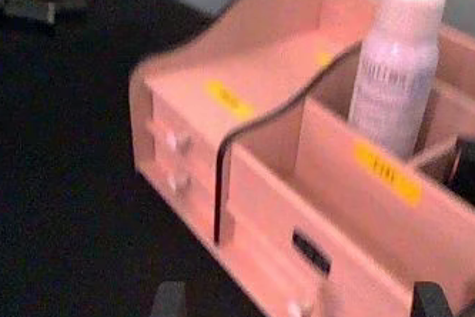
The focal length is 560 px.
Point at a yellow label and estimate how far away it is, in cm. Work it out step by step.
Pixel: (382, 167)
Edge pixels: (354, 144), (420, 198)
Apparent size = √((420 - 354)² + (198 - 144)²) = 85 px
True size ≈ 5.0 cm
Depth = focal length · true size / apparent size = 560 · 5.0 / 85 = 32.9 cm
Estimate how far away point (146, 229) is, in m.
0.402
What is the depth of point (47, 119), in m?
0.503
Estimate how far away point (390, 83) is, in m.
0.312
